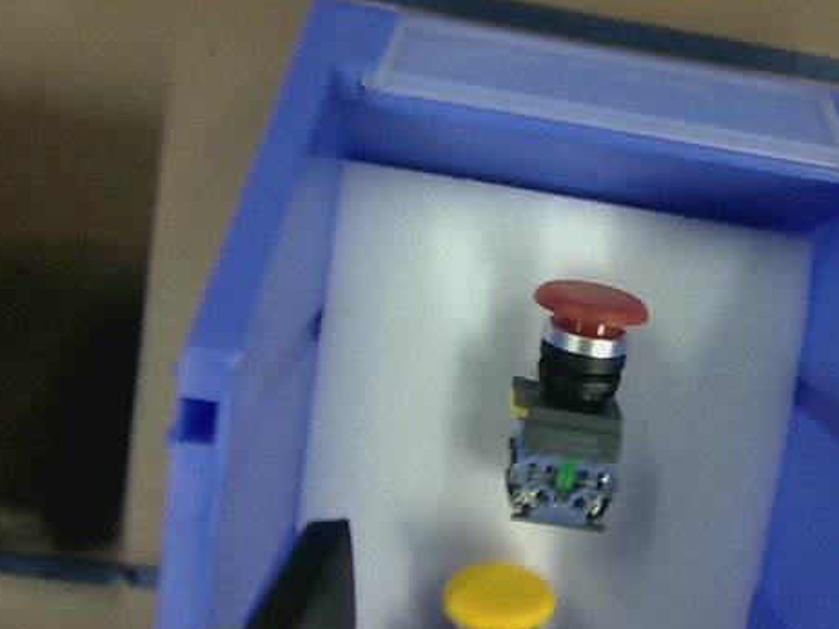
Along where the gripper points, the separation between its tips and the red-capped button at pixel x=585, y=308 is 11.3cm.
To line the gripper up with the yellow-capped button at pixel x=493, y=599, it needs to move 2.9cm left.
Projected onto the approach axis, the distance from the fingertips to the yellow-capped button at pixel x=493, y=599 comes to 11.6cm.
